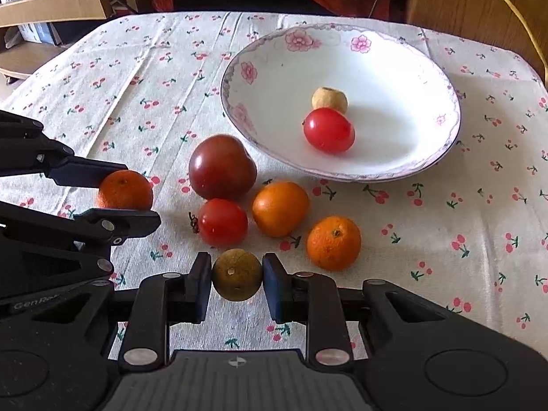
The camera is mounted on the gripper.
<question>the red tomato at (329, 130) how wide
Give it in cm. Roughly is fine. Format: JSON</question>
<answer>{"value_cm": 3}</answer>
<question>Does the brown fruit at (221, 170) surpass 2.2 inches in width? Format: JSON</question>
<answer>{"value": false}</answer>
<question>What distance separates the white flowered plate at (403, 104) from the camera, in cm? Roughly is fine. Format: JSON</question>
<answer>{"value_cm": 23}</answer>
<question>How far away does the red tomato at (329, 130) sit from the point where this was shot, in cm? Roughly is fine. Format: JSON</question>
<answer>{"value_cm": 20}</answer>
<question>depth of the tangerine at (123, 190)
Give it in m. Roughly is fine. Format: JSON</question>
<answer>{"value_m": 0.17}</answer>
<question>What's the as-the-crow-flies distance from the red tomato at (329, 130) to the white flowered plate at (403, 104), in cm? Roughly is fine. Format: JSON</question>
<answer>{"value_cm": 9}</answer>
